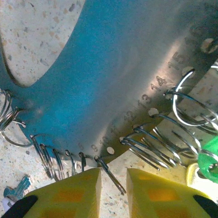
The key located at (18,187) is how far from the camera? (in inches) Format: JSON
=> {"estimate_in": 5.7}
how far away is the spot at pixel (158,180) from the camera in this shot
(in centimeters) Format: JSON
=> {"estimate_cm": 7.3}
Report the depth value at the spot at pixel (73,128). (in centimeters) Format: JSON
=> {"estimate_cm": 9.6}
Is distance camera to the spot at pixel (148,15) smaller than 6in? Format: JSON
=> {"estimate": true}
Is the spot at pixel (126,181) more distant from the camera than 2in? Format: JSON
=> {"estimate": true}
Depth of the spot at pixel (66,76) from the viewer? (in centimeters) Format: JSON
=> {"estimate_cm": 8.6}
